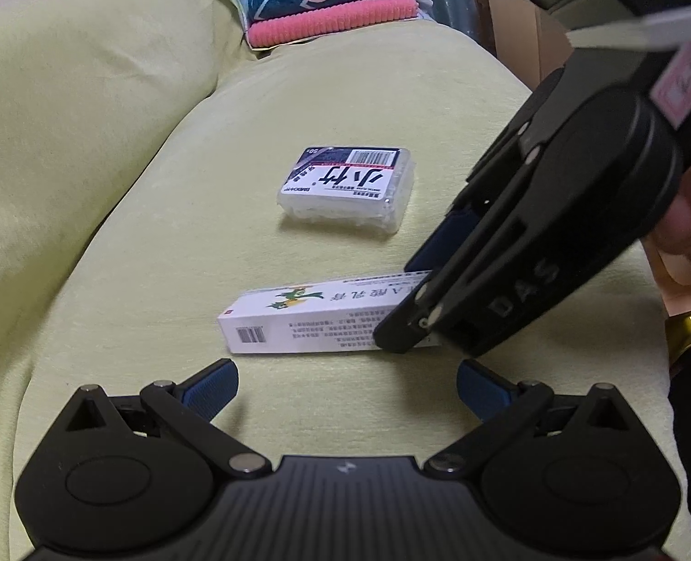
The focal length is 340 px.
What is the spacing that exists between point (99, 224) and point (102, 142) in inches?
4.92

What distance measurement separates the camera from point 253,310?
185 mm

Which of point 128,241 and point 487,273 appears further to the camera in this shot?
point 128,241

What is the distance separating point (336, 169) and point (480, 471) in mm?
204

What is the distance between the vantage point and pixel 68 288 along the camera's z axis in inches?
13.15

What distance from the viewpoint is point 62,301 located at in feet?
1.059

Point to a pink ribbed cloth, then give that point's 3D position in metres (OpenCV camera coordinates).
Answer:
(329, 18), at (-0.045, -0.729, 0.747)

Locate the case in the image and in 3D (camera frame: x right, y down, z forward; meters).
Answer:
(348, 185), at (0.002, -0.060, 0.212)

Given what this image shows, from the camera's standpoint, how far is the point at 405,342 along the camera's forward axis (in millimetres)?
148

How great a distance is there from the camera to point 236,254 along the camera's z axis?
0.254 meters

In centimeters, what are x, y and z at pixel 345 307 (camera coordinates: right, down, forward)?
(0.0, 1.3, 16.1)

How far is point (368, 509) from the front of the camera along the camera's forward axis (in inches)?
1.82

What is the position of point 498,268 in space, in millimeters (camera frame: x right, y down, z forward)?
(35, -3, 74)

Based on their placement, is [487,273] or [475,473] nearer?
[475,473]

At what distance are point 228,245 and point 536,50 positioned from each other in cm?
67.3

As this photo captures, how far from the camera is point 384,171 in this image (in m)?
0.210

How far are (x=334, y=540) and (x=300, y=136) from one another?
0.360 meters

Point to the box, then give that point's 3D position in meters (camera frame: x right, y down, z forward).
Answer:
(311, 322), at (-0.017, 0.021, 0.169)

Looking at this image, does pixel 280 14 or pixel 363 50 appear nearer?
pixel 363 50

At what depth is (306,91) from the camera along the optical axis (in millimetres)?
432
